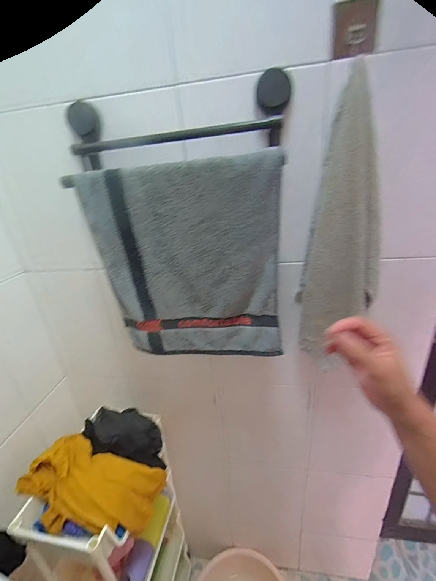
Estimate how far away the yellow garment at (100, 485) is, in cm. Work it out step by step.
Edges: (16, 485), (165, 485)
Physical size ≈ 34.0 cm
Apparent size = 165 - 16 = 149 px
Focal length ≈ 270 px
Distance from the camera = focal length * physical size / apparent size = 270 * 34.0 / 149 = 61.6 cm
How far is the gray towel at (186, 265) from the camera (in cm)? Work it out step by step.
Edges: (61, 184), (281, 184)
Physical size ≈ 39.3 cm
Apparent size = 281 - 61 = 220 px
Distance from the camera = focal length * physical size / apparent size = 270 * 39.3 / 220 = 48.2 cm
